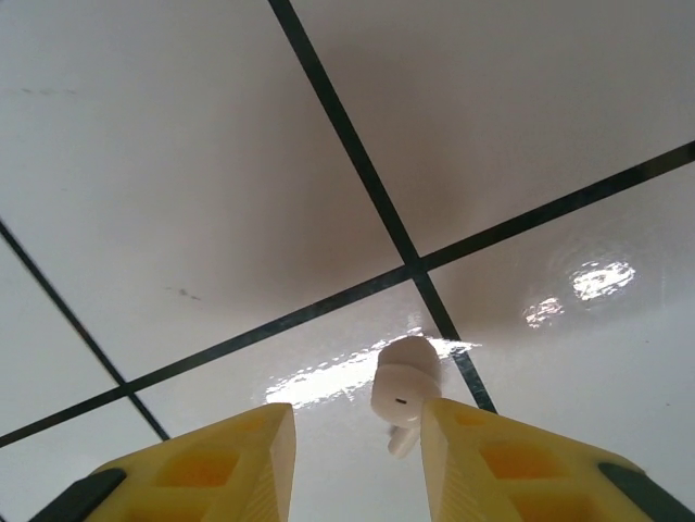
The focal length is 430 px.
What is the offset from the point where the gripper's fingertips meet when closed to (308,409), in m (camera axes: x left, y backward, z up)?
(0.013, -0.032, -0.008)

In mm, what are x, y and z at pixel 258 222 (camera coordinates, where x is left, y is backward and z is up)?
(22, -106, 11)

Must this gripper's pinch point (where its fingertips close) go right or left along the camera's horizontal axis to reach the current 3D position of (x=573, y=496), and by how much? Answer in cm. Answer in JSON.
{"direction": "right", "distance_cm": 2.8}

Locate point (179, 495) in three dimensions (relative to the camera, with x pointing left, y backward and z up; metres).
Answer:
(0.023, -0.058, -0.031)

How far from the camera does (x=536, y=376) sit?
4.27 inches

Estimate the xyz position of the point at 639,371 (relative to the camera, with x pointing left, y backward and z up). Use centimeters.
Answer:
(-7.1, -10.3, -2.6)

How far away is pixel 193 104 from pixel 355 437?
0.099 metres

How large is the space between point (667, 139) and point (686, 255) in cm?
2.6

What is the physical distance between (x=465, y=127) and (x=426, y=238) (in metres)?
0.026

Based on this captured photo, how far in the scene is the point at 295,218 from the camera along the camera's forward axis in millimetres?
104

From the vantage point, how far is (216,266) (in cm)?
11.2

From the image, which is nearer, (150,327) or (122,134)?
(122,134)

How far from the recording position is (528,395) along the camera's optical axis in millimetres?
111

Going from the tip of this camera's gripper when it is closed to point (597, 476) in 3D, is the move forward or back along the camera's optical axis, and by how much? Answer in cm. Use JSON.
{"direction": "back", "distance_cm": 3.4}

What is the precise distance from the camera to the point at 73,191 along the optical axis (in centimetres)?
11.1

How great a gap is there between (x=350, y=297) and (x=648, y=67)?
78mm

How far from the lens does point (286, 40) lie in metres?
0.089

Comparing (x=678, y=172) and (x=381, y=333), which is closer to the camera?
(x=678, y=172)

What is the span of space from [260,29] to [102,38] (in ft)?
0.122

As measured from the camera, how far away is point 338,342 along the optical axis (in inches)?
4.51

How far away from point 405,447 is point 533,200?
0.075 meters

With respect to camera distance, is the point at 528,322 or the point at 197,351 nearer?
the point at 528,322

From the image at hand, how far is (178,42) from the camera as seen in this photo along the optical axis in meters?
0.093

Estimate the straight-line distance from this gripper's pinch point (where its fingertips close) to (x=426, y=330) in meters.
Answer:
0.030

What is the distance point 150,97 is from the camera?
0.098 m
